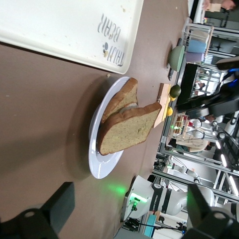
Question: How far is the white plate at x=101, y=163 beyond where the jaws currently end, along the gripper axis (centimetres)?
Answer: Approx. 23 centimetres.

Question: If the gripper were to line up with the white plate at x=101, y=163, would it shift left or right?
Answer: Left.

